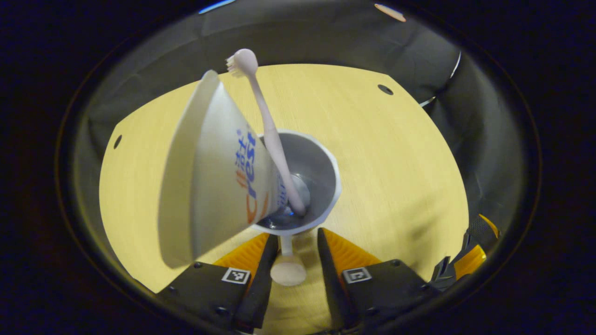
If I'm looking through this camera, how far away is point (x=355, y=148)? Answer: It's 21.5 centimetres away.
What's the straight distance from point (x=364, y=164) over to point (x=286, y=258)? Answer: 18.5 centimetres or so.
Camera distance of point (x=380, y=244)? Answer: Its depth is about 18.7 centimetres.
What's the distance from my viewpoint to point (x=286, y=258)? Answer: That's 9.5 centimetres.
